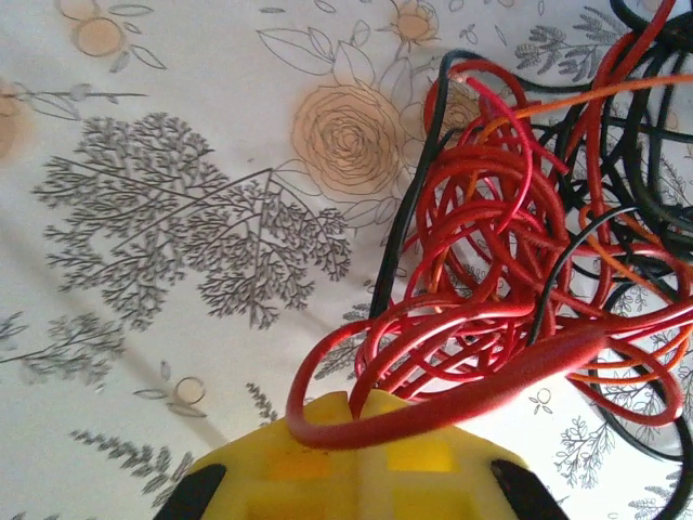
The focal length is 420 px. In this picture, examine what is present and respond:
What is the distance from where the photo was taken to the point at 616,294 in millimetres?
164

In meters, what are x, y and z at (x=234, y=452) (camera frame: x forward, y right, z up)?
(0.067, -0.019, -0.031)

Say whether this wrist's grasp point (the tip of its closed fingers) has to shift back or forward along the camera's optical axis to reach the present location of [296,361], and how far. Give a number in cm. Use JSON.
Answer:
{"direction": "forward", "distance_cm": 3.0}

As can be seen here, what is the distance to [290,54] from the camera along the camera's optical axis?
137mm

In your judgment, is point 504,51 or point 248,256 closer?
point 248,256

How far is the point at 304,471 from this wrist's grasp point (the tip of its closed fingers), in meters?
0.027

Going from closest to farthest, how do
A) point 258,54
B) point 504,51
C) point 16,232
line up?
point 16,232 < point 258,54 < point 504,51

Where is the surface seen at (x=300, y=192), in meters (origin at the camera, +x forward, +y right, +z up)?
(0.131, -0.015, 0.021)

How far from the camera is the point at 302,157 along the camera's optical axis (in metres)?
0.133

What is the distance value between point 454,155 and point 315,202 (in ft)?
0.148

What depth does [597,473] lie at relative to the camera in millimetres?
154

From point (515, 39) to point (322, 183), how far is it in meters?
0.107

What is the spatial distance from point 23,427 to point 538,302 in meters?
0.135

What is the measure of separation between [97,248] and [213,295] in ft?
0.105

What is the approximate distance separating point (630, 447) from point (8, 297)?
0.211 m

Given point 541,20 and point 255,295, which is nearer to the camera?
point 255,295

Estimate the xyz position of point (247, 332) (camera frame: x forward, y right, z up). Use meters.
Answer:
(0.120, -0.029, -0.020)

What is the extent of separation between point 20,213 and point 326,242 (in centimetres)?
8.1

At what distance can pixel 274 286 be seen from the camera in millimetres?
125

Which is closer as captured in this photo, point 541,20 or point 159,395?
point 159,395

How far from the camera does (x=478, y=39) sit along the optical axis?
0.164m

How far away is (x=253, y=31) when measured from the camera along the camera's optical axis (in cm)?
13.4

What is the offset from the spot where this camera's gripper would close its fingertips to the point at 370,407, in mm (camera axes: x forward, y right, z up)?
(-11, 2, 6)

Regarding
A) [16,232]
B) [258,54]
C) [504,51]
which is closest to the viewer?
[16,232]

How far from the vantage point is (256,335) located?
121mm

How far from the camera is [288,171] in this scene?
131 millimetres

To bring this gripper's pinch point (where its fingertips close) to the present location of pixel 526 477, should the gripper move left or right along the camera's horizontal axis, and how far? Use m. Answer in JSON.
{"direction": "right", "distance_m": 0.023}
